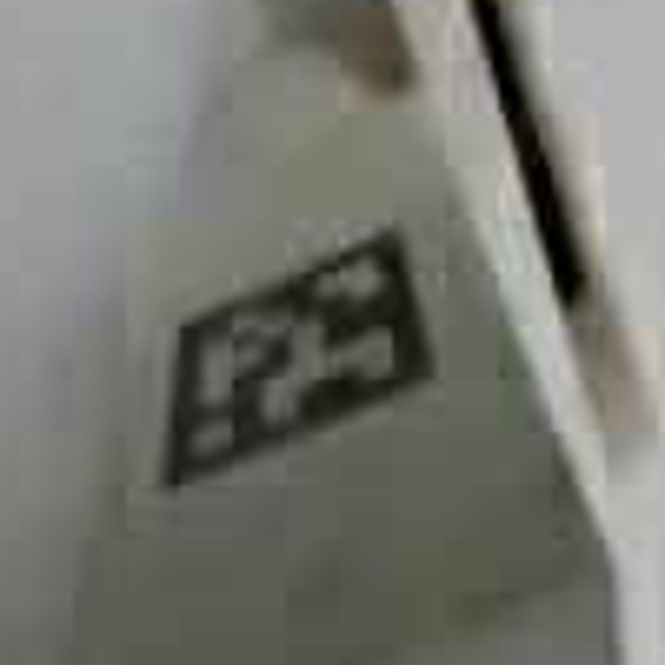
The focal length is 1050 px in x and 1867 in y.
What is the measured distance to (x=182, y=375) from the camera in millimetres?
87

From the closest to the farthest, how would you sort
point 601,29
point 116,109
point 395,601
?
point 395,601 < point 601,29 < point 116,109

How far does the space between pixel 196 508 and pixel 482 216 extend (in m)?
0.053

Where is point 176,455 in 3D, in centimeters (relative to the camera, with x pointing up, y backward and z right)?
(-0.5, -7.8, -1.2)

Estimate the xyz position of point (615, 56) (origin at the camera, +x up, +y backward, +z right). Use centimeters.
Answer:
(1.7, -11.5, 3.0)

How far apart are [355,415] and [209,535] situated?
12mm

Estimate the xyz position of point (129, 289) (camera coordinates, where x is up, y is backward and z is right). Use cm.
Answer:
(0.3, -14.1, -2.7)

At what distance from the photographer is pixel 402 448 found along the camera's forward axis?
6.9 cm

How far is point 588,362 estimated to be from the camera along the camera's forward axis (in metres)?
0.123

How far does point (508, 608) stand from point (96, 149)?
93mm

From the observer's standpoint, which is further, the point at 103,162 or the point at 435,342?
the point at 103,162

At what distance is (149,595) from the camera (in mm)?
66

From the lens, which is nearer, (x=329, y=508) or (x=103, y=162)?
(x=329, y=508)

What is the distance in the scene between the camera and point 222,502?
0.071 meters

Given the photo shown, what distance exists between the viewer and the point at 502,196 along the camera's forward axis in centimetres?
11.6

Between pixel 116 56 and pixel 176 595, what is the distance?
0.078 meters

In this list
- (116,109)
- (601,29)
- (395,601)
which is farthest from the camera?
(116,109)

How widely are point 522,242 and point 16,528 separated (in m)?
0.074

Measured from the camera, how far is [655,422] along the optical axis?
0.402 feet

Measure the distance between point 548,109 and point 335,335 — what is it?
42 mm

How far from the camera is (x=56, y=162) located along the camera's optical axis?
0.448 ft

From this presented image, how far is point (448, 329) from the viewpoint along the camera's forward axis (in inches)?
2.93

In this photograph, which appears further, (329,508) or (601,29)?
(601,29)
